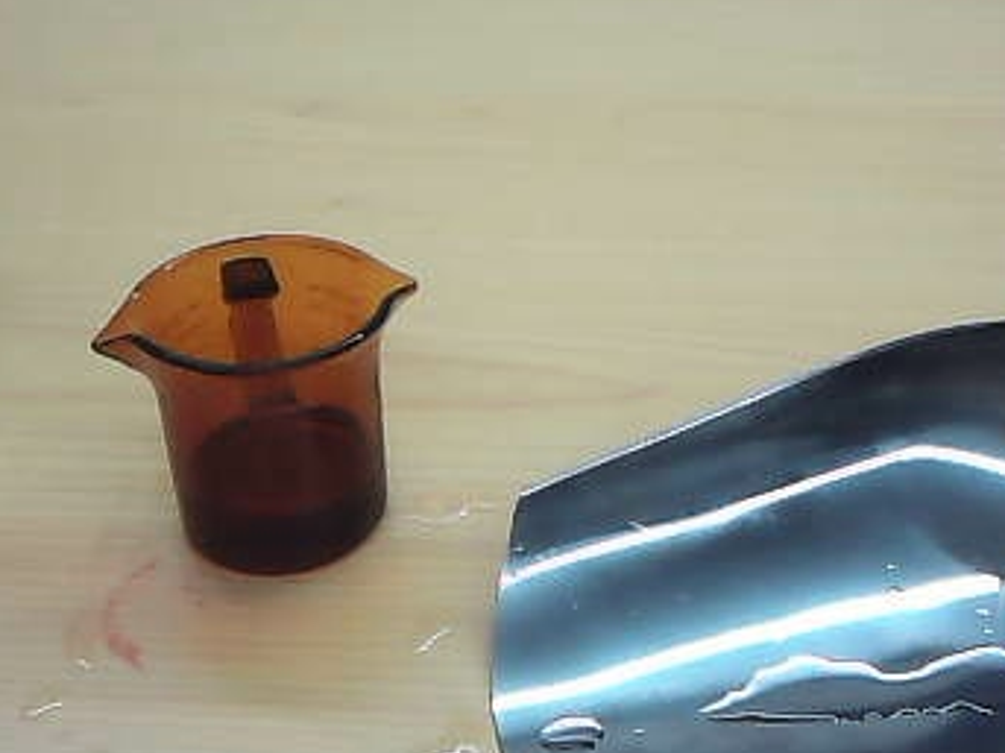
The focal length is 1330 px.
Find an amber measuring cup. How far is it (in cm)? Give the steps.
Pixel: (253, 332)
Edges: (220, 562), (264, 234)
Span in the image = sqrt((264 - 220)^2 + (562 - 234)^2) = 331 px
Physical span ≈ 7.8 cm
Distance = focal length * physical span / span in the image = 1330 * 7.8 / 331 = 31.3 cm
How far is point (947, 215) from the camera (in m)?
0.466
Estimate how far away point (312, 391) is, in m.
0.288
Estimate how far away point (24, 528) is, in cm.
32.5
